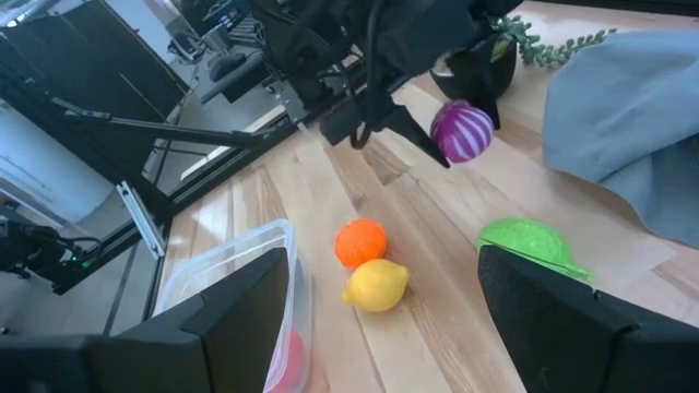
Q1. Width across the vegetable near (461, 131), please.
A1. 5.2cm

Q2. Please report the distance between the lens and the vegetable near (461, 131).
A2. 28.4cm

